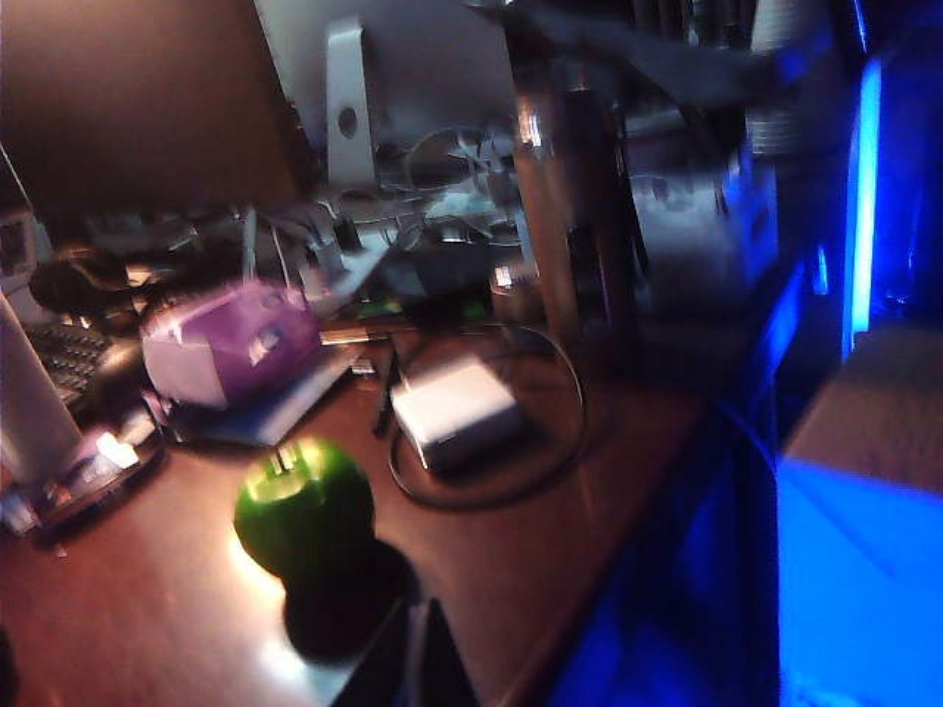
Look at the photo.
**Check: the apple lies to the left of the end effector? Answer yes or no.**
yes

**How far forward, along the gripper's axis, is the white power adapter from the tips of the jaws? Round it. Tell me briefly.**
Something like 33 cm.

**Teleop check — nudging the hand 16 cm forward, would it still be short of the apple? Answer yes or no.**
yes

